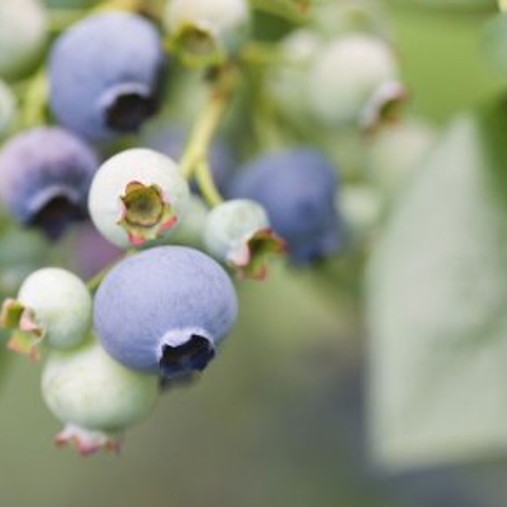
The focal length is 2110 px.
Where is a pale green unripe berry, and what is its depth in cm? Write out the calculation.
Location: (94, 396)
Endpoints: (42, 370), (141, 421)
Size in pixels = √((141 − 42)² + (421 − 370)²) = 111 px
Physical size ≈ 1.1 cm
Depth = focal length × physical size ÷ size in pixels = 2110 × 1.1 ÷ 111 = 20.9 cm
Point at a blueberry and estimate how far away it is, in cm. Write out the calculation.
Location: (165, 311)
Endpoints: (96, 329), (233, 292)
Size in pixels = √((233 − 96)² + (329 − 292)²) = 142 px
Physical size ≈ 1.3 cm
Depth = focal length × physical size ÷ size in pixels = 2110 × 1.3 ÷ 142 = 19.3 cm
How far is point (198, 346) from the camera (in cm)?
20.1
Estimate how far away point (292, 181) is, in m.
0.234
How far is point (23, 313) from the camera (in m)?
0.206
